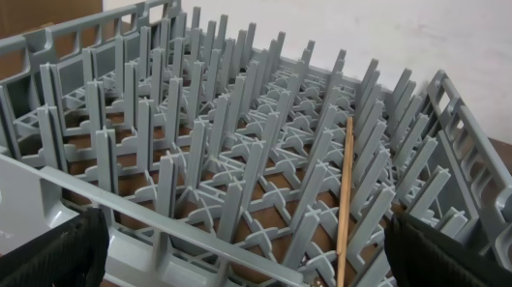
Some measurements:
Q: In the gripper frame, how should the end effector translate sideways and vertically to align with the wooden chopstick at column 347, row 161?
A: Shift 118 mm right and 141 mm down.
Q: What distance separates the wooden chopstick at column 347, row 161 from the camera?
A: 373 mm from the camera.
